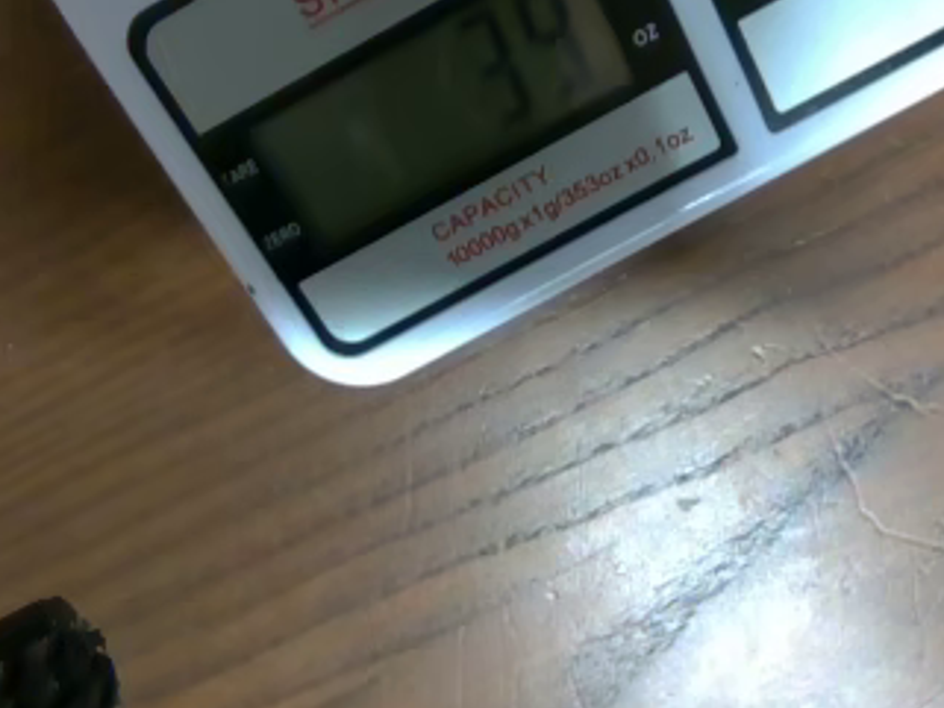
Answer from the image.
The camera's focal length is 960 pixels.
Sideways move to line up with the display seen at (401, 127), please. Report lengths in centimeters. About 2.2cm to the left, I think.
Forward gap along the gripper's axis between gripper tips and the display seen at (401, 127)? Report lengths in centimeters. It's 6.4cm.
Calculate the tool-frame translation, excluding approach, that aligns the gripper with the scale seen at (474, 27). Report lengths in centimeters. The sideways and vertical offset from the gripper's axis to the scale seen at (474, 27) is 1.1cm to the left and 5.2cm up.
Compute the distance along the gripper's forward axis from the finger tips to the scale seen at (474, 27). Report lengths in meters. Approximately 0.066m.
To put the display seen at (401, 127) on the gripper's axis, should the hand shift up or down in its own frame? For pointing at the display seen at (401, 127), the required vertical shift in the gripper's frame is up.
